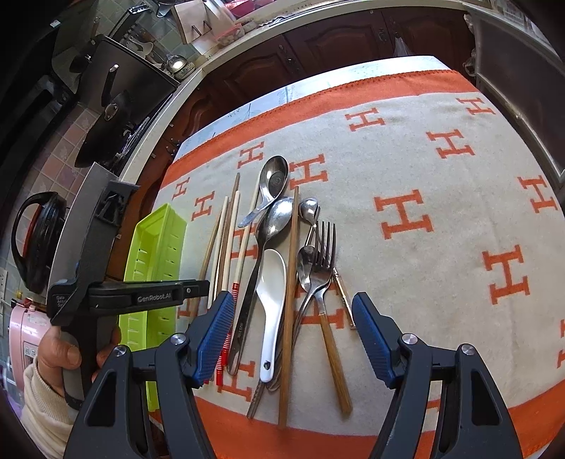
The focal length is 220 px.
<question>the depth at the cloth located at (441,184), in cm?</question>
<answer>Depth: 16.8 cm.</answer>
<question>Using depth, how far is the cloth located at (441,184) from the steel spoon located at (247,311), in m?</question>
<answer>About 0.231 m.</answer>
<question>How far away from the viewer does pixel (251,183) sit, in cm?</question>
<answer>I'd estimate 28.4 cm.</answer>
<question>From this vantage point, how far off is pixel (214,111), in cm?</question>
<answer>71.2 cm.</answer>
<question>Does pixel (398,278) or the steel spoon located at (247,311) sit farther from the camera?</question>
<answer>The steel spoon located at (247,311) is further.</answer>
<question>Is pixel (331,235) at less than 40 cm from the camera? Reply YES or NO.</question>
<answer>YES</answer>
